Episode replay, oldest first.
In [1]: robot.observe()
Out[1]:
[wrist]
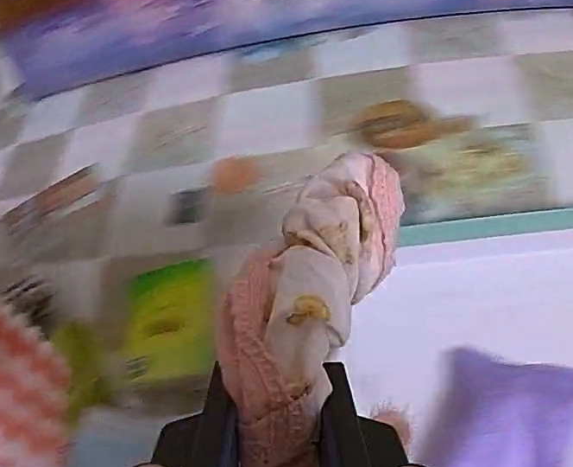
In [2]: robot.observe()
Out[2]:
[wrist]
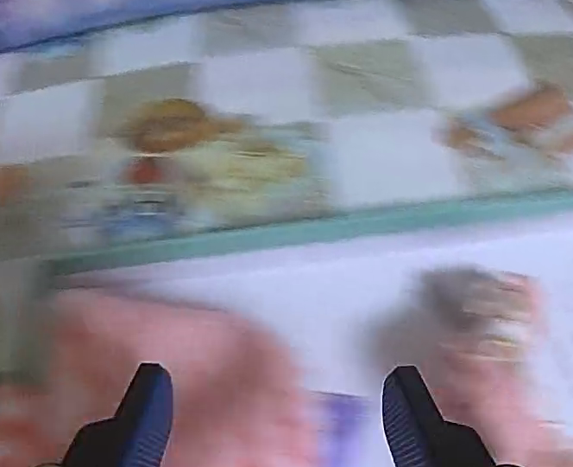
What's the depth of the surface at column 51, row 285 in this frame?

approx. 234 mm

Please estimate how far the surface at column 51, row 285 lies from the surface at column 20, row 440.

approx. 81 mm

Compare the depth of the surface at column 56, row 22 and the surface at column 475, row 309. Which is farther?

the surface at column 56, row 22

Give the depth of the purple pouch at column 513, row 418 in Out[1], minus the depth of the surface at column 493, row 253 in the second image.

-47 mm

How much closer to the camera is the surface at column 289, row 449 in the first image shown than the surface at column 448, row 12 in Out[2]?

231 mm

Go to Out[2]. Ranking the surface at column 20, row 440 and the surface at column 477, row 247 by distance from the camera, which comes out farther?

the surface at column 477, row 247

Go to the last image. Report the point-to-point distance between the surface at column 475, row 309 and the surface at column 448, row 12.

approx. 213 mm

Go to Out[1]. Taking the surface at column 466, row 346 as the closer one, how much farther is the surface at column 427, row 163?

approx. 63 mm

